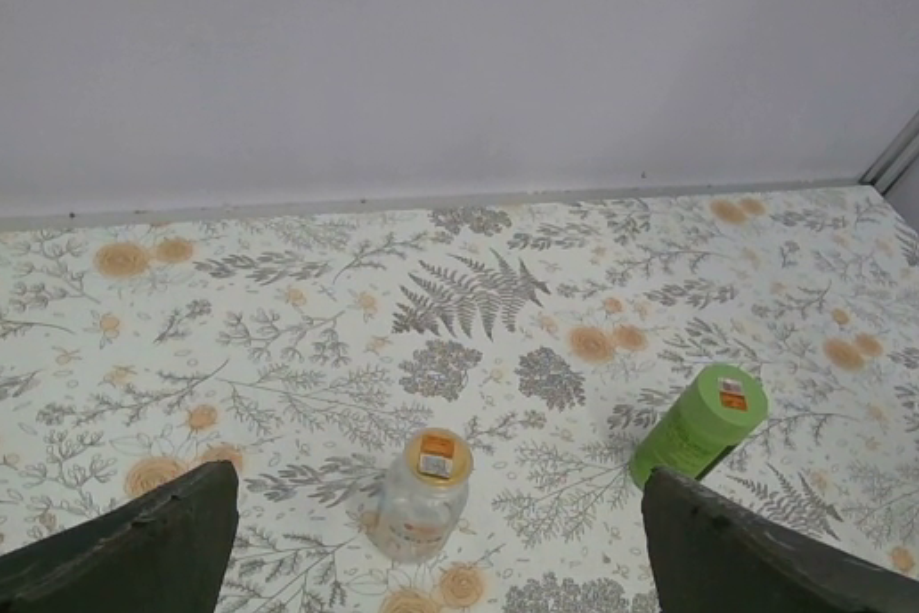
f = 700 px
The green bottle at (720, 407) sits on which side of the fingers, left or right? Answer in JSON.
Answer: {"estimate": "right"}
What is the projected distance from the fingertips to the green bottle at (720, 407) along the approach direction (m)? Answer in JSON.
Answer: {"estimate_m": 0.196}
